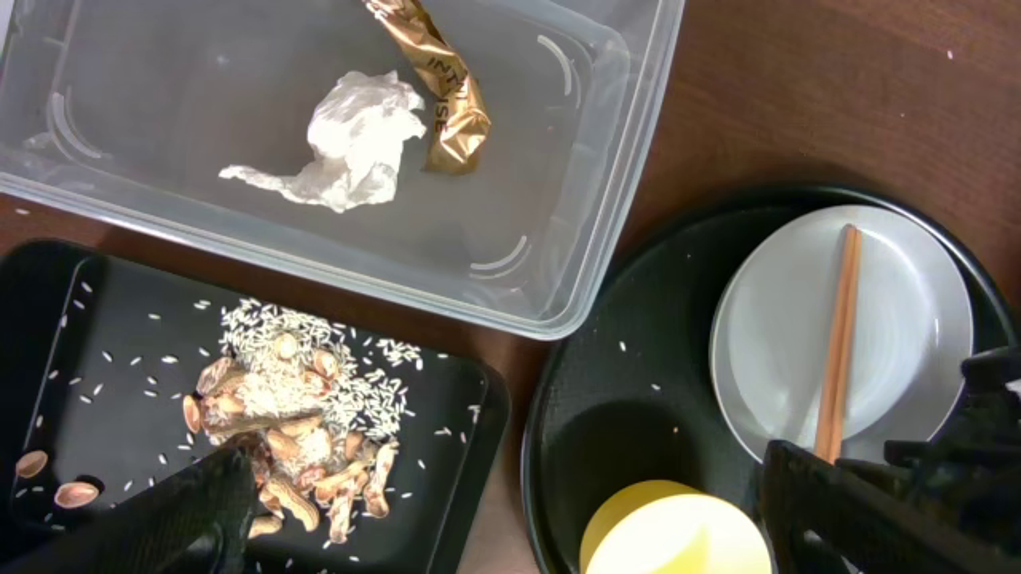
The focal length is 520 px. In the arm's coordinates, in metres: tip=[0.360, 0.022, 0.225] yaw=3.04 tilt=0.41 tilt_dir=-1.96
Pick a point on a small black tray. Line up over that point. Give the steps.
Small black tray: pixel (104, 437)
Where the gripper would land: (464, 318)
Offset right in the image ≈ -0.213 m
Offset up in the image ≈ -0.070 m
Image right, in the arm's axes = (cos(yaw), sin(yaw)) = (cos(3.04), sin(3.04)) = (-0.995, 0.101)
Image up, in the arm's axes = (-sin(yaw), cos(yaw)) = (-0.101, -0.995)
Move = offset right × image right + offset up × image up = -0.213 × (-0.995, 0.101) + (-0.070) × (-0.101, -0.995) = (0.219, 0.048) m
Target = tip + move = (0.360, 0.022) + (0.219, 0.048) = (0.579, 0.070) m
Length of the move = √(0.219² + 0.048²) = 0.224 m
Lined up before the move (within 0.02 m)? 0.224 ≥ 0.02, so no
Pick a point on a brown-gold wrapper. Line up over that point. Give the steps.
Brown-gold wrapper: pixel (463, 125)
Where the gripper would land: (464, 318)
Offset right in the image ≈ -0.002 m
Offset up in the image ≈ 0.112 m
Image right, in the arm's axes = (cos(yaw), sin(yaw)) = (cos(3.04), sin(3.04)) = (-0.995, 0.101)
Image up, in the arm's axes = (-sin(yaw), cos(yaw)) = (-0.101, -0.995)
Move = offset right × image right + offset up × image up = -0.002 × (-0.995, 0.101) + 0.112 × (-0.101, -0.995) = (-0.009, -0.112) m
Target = tip + move = (0.360, 0.022) + (-0.009, -0.112) = (0.351, -0.090) m
Length of the move = √((-0.009)² + (-0.112)²) = 0.112 m
Lined up before the move (within 0.02 m)? 0.112 ≥ 0.02, so no
